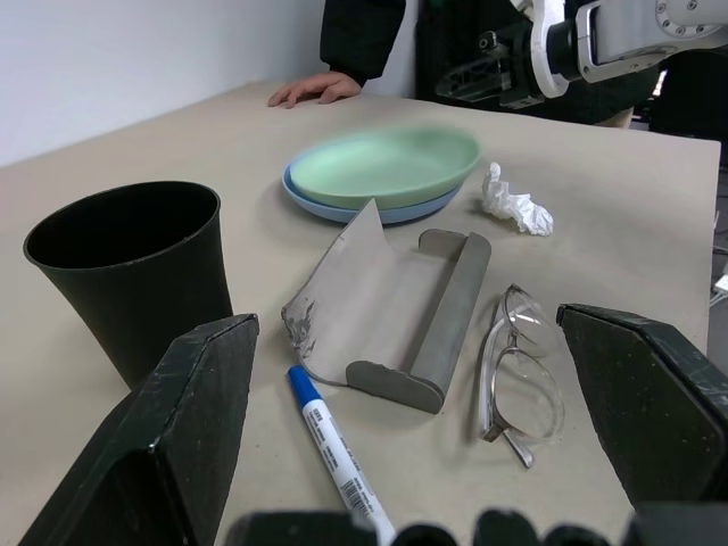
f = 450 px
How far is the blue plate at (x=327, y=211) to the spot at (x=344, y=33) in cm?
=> The distance is about 52.3 cm.
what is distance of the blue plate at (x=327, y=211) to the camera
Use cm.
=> 40.4 cm from the camera.
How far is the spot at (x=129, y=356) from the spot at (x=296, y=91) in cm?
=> That's roughly 67.7 cm.
